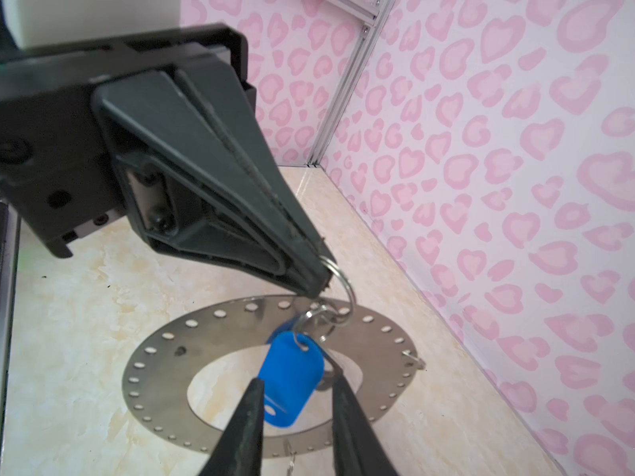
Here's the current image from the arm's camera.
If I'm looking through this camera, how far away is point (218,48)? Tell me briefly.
11.1 centimetres or so.
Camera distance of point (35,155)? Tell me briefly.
I'd estimate 6.5 centimetres.
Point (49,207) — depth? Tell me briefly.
Approximately 7.9 centimetres.
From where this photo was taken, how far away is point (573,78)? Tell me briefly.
Depth: 47.5 centimetres.
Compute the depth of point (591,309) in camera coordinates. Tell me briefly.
Point (591,309) sits about 48.3 centimetres away.
